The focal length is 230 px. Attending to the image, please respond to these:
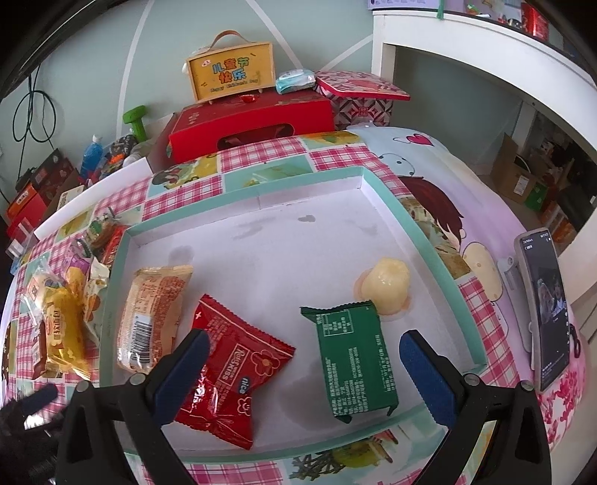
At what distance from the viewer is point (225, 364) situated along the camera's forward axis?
0.13 m

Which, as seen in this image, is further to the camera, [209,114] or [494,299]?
[209,114]

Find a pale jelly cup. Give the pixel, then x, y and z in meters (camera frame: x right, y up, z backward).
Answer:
[386, 285], at (0.058, -0.016, -0.152)

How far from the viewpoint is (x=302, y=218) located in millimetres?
232

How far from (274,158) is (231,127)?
166 mm

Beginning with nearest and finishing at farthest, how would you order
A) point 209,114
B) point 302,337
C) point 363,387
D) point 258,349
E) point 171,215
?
point 363,387 → point 258,349 → point 302,337 → point 171,215 → point 209,114

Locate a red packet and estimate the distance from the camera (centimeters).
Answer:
(229, 369), 12.5 centimeters

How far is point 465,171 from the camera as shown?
0.28m

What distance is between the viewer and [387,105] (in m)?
0.46

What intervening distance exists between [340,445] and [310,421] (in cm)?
3.1

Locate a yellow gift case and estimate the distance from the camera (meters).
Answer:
(231, 75), 0.391 meters

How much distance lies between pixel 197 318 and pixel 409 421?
16.6 centimetres

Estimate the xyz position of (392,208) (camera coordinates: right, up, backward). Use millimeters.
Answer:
(90, 54, -213)

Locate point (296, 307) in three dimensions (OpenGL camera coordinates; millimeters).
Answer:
(-5, -35, -177)

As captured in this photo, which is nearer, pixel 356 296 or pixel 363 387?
pixel 363 387

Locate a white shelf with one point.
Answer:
(485,49)

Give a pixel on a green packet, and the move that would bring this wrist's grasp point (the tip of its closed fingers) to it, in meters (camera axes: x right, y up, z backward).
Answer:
[355, 358], offset (0.031, -0.021, 0.001)

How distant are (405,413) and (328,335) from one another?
3.26 inches

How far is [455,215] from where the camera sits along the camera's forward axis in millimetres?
222

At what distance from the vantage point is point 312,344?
16.0cm

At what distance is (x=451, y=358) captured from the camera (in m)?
0.14

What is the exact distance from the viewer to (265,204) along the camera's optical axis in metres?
0.24

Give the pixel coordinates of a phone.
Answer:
[544, 309]
